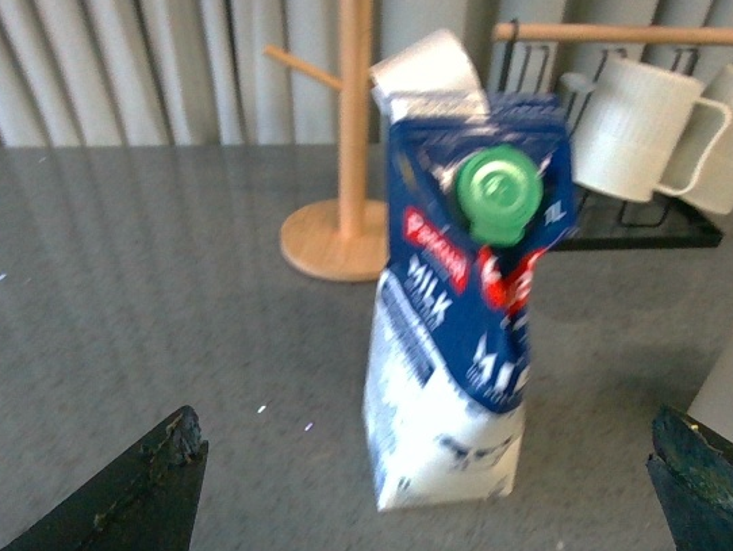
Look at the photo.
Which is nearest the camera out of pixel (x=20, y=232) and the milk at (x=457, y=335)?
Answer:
the milk at (x=457, y=335)
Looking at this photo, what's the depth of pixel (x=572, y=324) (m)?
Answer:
around 0.417 metres
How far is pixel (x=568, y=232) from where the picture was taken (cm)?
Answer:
around 18.4 centimetres
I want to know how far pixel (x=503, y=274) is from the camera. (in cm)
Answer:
around 18.8 centimetres
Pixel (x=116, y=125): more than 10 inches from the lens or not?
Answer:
yes
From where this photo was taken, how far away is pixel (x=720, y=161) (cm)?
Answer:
around 43.1 centimetres
